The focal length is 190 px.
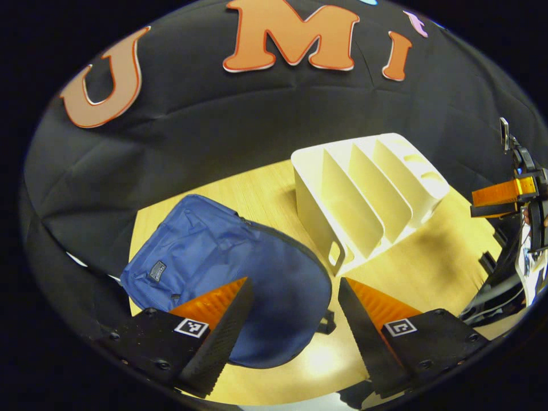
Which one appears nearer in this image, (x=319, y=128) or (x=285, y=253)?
(x=285, y=253)

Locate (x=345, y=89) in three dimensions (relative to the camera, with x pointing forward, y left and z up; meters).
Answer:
(0.450, -0.220, 0.432)

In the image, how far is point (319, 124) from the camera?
0.574m

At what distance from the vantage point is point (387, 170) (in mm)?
428

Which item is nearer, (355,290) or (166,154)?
(355,290)

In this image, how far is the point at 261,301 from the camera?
0.944ft

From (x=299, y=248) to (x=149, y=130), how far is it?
516 millimetres

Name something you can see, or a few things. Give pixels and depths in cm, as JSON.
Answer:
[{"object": "wooden table", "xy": [428, 257], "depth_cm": 35.3}, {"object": "blue schoolbag", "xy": [223, 268], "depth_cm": 34.5}, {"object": "white bookshelf", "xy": [371, 188], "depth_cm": 41.3}]

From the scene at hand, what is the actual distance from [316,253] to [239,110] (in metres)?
0.484

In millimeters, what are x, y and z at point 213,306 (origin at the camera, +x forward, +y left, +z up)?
(96, 40, -72)

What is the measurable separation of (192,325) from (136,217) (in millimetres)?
768

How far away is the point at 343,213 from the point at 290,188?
22.3cm

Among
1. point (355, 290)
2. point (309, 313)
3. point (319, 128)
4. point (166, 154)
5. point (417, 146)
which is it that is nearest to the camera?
point (355, 290)

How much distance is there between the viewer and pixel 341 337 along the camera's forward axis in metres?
0.276

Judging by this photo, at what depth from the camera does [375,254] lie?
397 millimetres

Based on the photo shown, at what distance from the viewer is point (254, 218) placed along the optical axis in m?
0.540

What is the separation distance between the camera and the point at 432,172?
33.9 cm

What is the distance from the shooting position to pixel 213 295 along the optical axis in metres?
0.111
